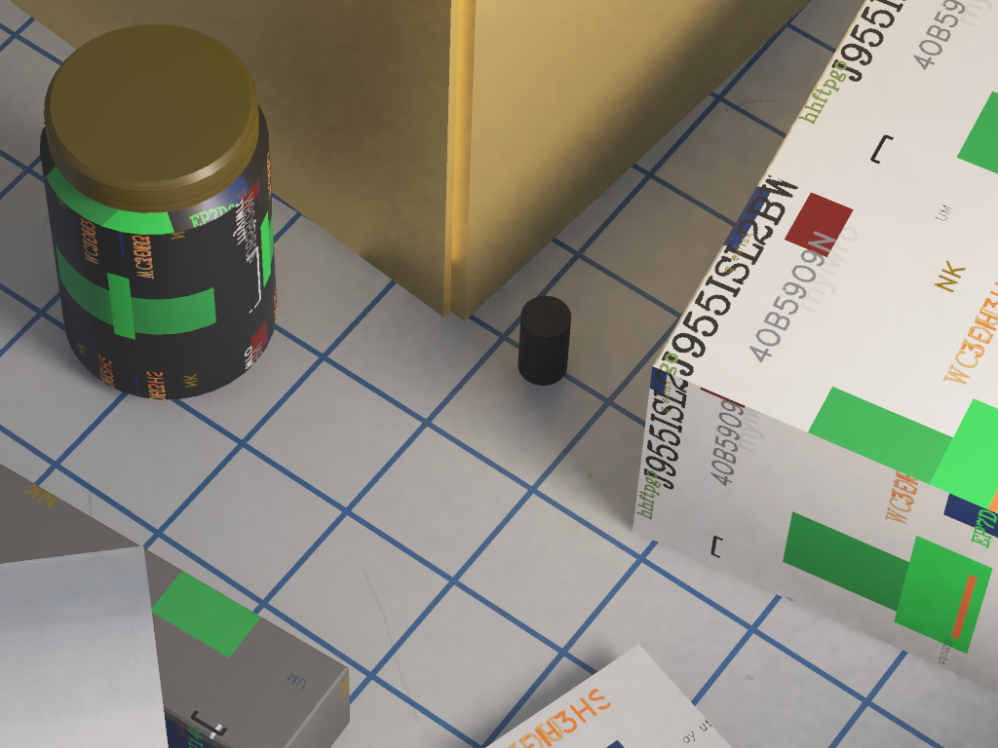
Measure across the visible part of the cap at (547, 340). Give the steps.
True span ≈ 1.6 cm
Endpoints: (520, 339), (568, 342)
Span in pixels = √((568 - 520)² + (342 - 339)²) = 48 px
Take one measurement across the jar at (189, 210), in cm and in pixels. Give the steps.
True span ≈ 6.8 cm
Endpoints: (49, 217), (271, 206)
Span in pixels = √((271 - 49)² + (217 - 206)²) = 222 px
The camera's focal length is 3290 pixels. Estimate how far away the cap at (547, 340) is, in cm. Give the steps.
Distance from the camera = focal length · true span / span in pixels = 3290 · 1.6 / 48 = 109.7 cm
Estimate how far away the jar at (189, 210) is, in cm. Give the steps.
Distance from the camera = focal length · true span / span in pixels = 3290 · 6.8 / 222 = 100.8 cm
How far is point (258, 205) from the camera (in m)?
1.011
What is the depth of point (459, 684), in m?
1.015
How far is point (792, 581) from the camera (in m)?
1.025
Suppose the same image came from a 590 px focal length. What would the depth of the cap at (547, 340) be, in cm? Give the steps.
Distance from the camera = focal length · true span / span in pixels = 590 · 1.6 / 48 = 19.7 cm
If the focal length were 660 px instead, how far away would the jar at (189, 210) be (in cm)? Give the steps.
Distance from the camera = focal length · true span / span in pixels = 660 · 6.8 / 222 = 20.2 cm
